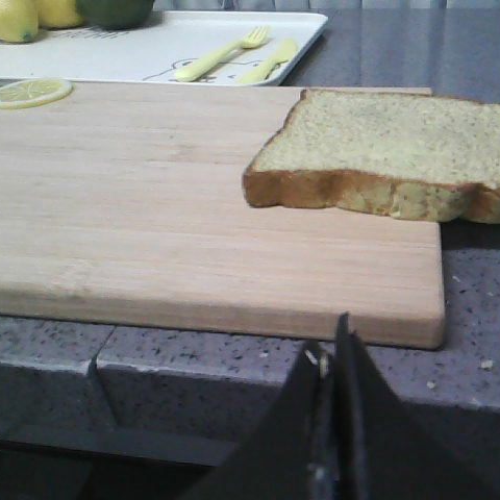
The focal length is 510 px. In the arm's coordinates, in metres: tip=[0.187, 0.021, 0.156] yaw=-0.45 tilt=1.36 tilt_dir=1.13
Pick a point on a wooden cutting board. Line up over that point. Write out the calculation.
Wooden cutting board: at (125, 224)
Where the gripper would land: below the picture
Gap right in the picture ≈ -0.095 m
Gap up in the picture ≈ 0.121 m
Picture right, in the arm's axes = (cos(yaw), sin(yaw)) = (cos(-0.45), sin(-0.45)) = (0.900, -0.435)
Picture up, in the arm's axes = (-sin(yaw), cos(yaw)) = (0.435, 0.900)
Move = gap right · picture right + gap up · picture up = -0.095 · (0.900, -0.435) + 0.121 · (0.435, 0.900) = (-0.033, 0.150) m
Goal = tip + move = (0.187, 0.021) + (-0.033, 0.150) = (0.154, 0.171) m
Length of the move = √((-0.033)² + 0.150²) = 0.154 m
Already lined up (within 0.02 m)? 0.154 ≥ 0.02, so no
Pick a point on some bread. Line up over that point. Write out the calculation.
Bread: at (415, 156)
Where the gripper would land: below the picture
Gap right in the picture ≈ 0.041 m
Gap up in the picture ≈ 0.147 m
Picture right, in the arm's axes = (cos(yaw), sin(yaw)) = (cos(-0.45), sin(-0.45)) = (0.900, -0.435)
Picture up, in the arm's axes = (-sin(yaw), cos(yaw)) = (0.435, 0.900)
Move = gap right · picture right + gap up · picture up = 0.041 · (0.900, -0.435) + 0.147 · (0.435, 0.900) = (0.101, 0.114) m
Goal = tip + move = (0.187, 0.021) + (0.101, 0.114) = (0.288, 0.135) m
Length of the move = √(0.101² + 0.114²) = 0.152 m
Already lined up (within 0.02 m)? 0.152 ≥ 0.02, so no
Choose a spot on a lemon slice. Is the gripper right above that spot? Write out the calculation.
Lemon slice: at (42, 91)
Where the gripper would land: below the picture
Gap right in the picture ≈ -0.213 m
Gap up in the picture ≈ 0.300 m
Picture right, in the arm's axes = (cos(yaw), sin(yaw)) = (cos(-0.45), sin(-0.45)) = (0.900, -0.435)
Picture up, in the arm's axes = (-sin(yaw), cos(yaw)) = (0.435, 0.900)
Move = gap right · picture right + gap up · picture up = -0.213 · (0.900, -0.435) + 0.300 · (0.435, 0.900) = (-0.061, 0.363) m
Goal = tip + move = (0.187, 0.021) + (-0.061, 0.363) = (0.126, 0.384) m
Length of the move = √((-0.061)² + 0.363²) = 0.368 m
Lined up (within 0.02 m)? 0.368 ≥ 0.02, so no
